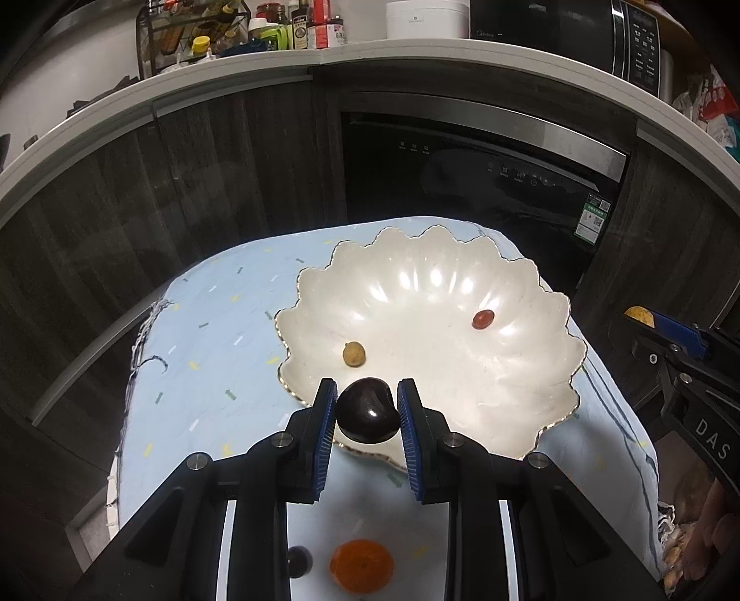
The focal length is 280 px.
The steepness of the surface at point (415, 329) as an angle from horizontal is 3°.
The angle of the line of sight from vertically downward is 46°.
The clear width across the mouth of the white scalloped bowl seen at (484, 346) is 27 centimetres.
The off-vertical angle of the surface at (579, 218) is 2°.
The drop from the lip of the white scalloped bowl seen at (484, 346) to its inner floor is 6 centimetres.
